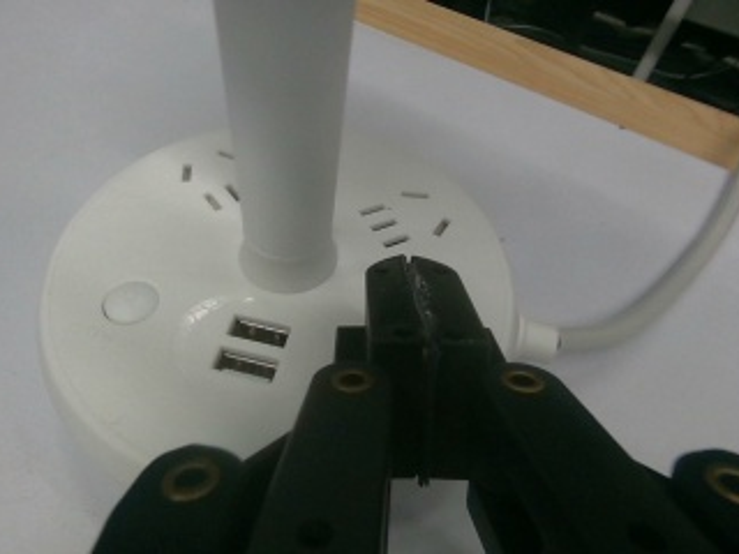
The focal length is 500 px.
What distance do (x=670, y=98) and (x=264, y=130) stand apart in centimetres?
30.1

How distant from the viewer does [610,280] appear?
173 mm

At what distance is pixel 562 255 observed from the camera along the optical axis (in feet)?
0.587

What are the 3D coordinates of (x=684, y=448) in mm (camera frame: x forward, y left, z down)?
(137, -85, 47)

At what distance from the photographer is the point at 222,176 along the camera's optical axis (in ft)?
0.462

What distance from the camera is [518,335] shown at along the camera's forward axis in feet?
0.410

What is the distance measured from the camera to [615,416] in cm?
14.1

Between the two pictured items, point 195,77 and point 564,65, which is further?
point 564,65

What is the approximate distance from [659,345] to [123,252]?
15.8 centimetres

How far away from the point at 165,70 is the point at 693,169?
23.9 centimetres

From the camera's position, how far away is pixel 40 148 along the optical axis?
0.185 m

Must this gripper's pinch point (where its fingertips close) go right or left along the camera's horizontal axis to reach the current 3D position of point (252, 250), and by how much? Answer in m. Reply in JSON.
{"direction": "left", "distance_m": 0.033}

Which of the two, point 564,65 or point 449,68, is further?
point 564,65

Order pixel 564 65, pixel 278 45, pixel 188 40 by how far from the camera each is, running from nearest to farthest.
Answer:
pixel 278 45 < pixel 188 40 < pixel 564 65

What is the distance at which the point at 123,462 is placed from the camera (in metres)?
0.093

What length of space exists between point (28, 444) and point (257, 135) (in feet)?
0.315

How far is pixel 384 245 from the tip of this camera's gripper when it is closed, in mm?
23

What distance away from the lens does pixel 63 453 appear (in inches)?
4.66

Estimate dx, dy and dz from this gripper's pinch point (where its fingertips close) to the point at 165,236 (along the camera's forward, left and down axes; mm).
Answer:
(13, 58, -17)

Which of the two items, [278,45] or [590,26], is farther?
[590,26]

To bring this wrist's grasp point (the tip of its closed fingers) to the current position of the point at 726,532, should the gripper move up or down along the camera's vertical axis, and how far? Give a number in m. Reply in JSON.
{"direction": "down", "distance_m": 0.018}

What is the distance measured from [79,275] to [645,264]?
0.178 metres

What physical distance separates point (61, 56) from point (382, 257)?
19.9cm

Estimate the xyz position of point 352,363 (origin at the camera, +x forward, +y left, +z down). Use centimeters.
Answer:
(7.5, 0.3, 1.3)

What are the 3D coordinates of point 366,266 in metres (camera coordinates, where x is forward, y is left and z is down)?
(0.125, 0.001, -0.003)

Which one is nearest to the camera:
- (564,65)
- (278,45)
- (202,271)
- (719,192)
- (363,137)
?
(278,45)

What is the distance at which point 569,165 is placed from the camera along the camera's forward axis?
0.212 meters
